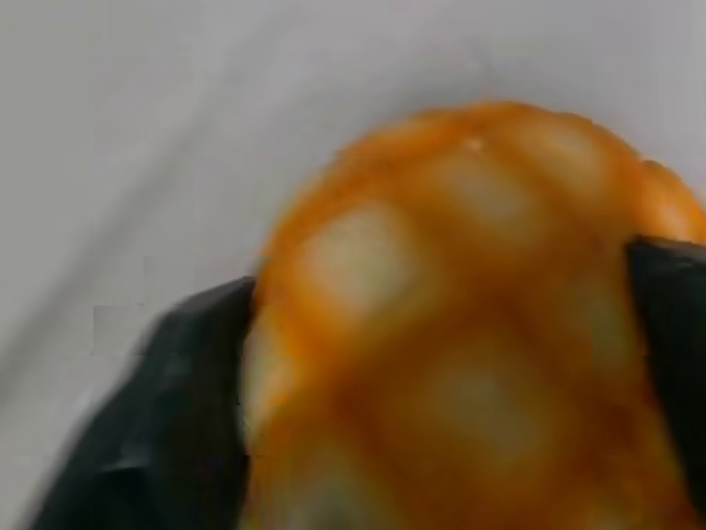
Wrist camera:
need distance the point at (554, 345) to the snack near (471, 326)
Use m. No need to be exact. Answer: I get 0.01 m.
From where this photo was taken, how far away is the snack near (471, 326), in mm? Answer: Approximately 77 mm.
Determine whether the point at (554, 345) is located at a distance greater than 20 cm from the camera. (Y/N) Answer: N.
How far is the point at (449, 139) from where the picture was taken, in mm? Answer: 94 mm, roughly.
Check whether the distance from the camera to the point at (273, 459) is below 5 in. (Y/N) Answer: Y.
